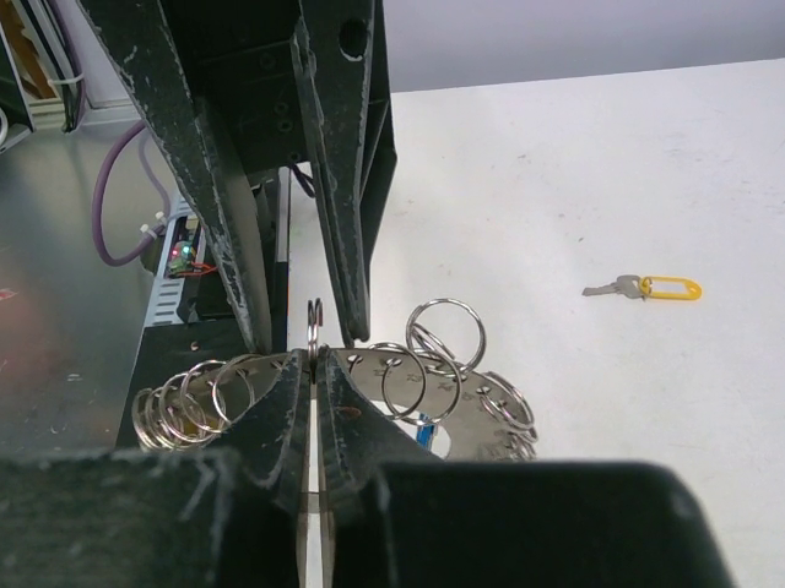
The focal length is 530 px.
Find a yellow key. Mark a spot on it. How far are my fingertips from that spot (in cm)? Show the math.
Where the fingertips would meet: at (315, 362), depth ≈ 14.9 cm
Yellow key: at (692, 290), depth ≈ 43.6 cm
Forward = object depth - fingertip depth = 43.6 - 14.9 = 28.7 cm
Right of the fingertips ≈ 31.1 cm
Down from the fingertips ≈ -2.4 cm
Straight-line distance = √(forward² + right² + down²) = √(28.7² + 31.1² + (-2.4)²) = 42.4 cm
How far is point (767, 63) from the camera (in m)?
0.650
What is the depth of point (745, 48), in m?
0.691
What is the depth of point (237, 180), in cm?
16.3
